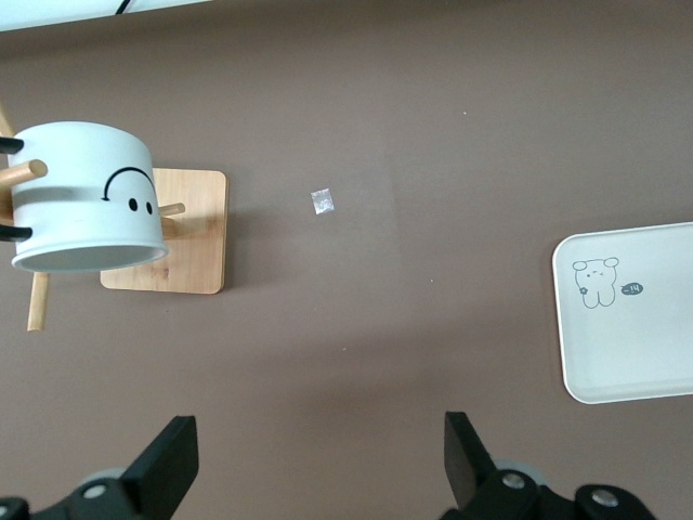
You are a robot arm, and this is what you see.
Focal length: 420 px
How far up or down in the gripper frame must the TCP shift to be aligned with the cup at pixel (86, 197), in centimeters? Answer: Go 9.6 cm up.
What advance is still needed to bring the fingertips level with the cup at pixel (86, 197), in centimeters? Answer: Around 11.0 cm to go.
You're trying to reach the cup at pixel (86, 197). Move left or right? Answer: Confirmed: left.
